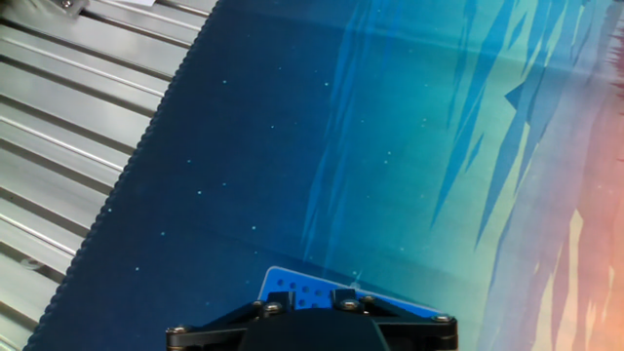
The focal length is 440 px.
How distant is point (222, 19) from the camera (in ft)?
1.459

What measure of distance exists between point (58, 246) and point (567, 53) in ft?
1.528

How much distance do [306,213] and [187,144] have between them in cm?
12.7

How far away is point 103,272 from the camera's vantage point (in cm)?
35.8

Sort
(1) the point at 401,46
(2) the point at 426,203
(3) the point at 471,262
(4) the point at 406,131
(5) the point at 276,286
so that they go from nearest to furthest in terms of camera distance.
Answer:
(5) the point at 276,286 → (3) the point at 471,262 → (2) the point at 426,203 → (4) the point at 406,131 → (1) the point at 401,46

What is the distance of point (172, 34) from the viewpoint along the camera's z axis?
1.463 feet

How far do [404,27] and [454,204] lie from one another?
17.8 cm

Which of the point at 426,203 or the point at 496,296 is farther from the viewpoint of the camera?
the point at 426,203

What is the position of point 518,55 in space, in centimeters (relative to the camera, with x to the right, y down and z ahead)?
(17.8, -11.2, 38.9)

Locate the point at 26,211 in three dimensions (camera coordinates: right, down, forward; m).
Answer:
(-0.254, 0.026, 0.388)

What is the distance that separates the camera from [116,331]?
1.110ft

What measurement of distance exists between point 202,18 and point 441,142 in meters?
0.270

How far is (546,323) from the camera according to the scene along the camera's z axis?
307 mm

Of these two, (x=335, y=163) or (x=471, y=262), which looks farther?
(x=335, y=163)

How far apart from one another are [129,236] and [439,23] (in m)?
0.334

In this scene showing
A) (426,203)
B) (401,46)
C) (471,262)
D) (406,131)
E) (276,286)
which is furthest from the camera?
(401,46)

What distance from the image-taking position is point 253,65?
41.8cm

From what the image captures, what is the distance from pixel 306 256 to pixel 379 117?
0.447 feet

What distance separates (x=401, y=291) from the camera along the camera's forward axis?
1.067ft

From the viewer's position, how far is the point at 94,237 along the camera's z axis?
370 millimetres

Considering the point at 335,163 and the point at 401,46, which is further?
the point at 401,46

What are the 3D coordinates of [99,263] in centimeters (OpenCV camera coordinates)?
(-17.6, 6.7, 36.1)

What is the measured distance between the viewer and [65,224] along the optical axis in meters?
0.379
